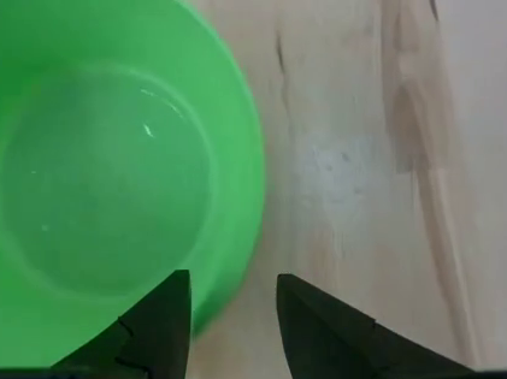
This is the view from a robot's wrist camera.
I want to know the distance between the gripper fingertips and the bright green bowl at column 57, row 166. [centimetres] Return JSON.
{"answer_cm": 8.7}

